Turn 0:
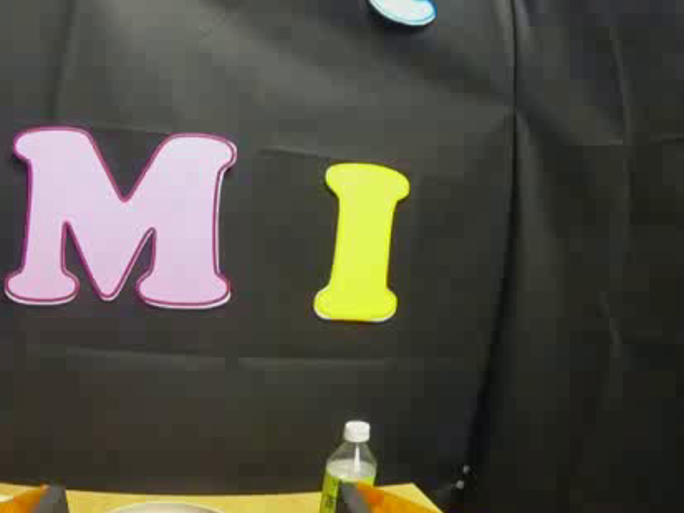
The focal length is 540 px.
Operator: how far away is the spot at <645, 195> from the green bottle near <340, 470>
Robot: Estimated: 72.6 centimeters.
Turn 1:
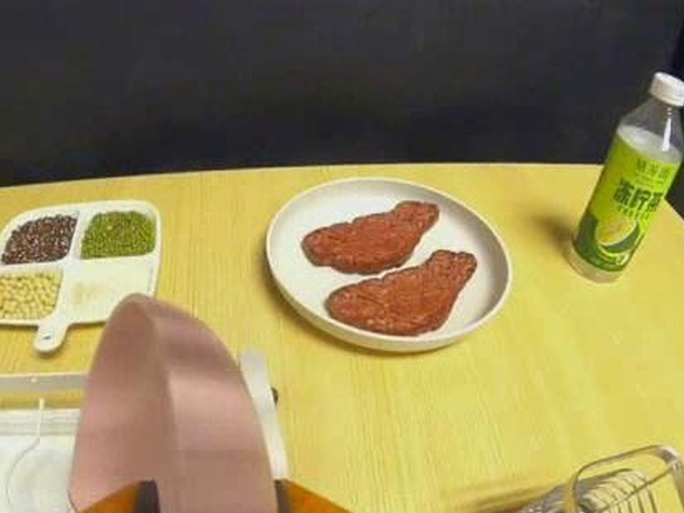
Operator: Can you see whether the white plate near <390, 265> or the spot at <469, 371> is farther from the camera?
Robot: The white plate near <390, 265> is more distant.
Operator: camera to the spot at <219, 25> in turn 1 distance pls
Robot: It's roughly 47.2 centimeters from the lens.
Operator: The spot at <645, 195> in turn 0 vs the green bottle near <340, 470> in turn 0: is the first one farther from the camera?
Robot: yes
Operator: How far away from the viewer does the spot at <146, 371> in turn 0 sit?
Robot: I'd say 74.0 centimeters.
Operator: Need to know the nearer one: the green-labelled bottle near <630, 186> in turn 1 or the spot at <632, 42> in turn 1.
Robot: The green-labelled bottle near <630, 186> in turn 1 is in front.
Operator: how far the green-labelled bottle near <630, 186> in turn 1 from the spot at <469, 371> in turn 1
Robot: It's about 21.6 centimeters.
